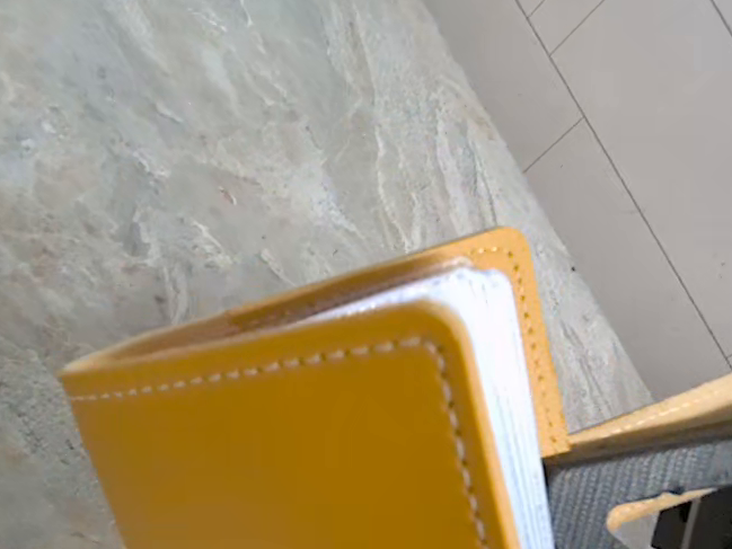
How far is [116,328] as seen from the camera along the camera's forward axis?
0.336 meters

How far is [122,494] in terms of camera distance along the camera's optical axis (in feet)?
0.330

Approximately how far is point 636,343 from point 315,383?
697 millimetres

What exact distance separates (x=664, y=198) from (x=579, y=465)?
605 millimetres

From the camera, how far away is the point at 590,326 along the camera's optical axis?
0.639m

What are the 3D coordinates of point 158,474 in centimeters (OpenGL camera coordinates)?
(-2.8, -2.5, -9.6)

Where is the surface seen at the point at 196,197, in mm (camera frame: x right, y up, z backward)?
(-89, 32, -415)

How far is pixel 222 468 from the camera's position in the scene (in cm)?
9.1

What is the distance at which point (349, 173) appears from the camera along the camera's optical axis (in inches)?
20.46

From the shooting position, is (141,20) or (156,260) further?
(141,20)

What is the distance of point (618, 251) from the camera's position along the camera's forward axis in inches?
28.67

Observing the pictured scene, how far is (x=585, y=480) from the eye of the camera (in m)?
0.143

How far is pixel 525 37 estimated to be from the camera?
76.2 centimetres

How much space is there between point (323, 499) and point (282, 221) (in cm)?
37.2

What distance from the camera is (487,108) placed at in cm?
79.0

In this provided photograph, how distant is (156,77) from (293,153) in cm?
8.9

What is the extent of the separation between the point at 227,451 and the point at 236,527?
10 millimetres

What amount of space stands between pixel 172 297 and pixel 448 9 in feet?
1.731

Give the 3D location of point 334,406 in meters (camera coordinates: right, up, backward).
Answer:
(-0.004, -0.014, -0.081)
